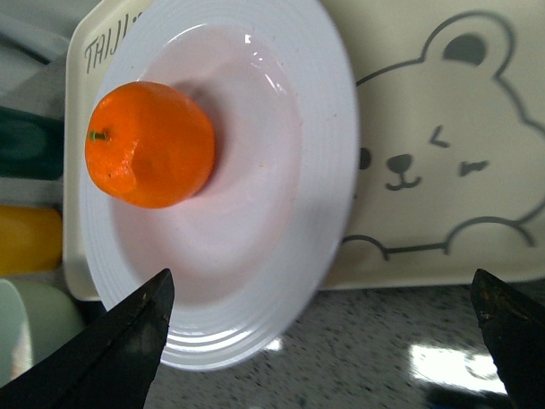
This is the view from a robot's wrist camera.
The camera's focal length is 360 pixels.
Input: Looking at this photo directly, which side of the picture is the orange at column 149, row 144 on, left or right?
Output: Left.
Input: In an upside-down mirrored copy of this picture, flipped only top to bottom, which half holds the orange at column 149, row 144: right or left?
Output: Left.
